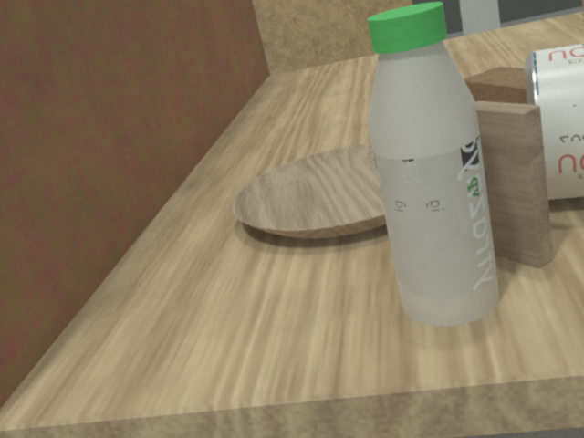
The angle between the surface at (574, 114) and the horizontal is 67°.
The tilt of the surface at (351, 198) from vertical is 90°.
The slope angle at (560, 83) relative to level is 44°.
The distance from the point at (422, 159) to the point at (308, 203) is 0.200 m.
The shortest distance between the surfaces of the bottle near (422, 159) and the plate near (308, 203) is 0.060 m.
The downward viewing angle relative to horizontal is 22°.
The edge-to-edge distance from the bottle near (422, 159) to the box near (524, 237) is 0.022 m.
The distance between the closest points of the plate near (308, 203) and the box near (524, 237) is 0.053 m.
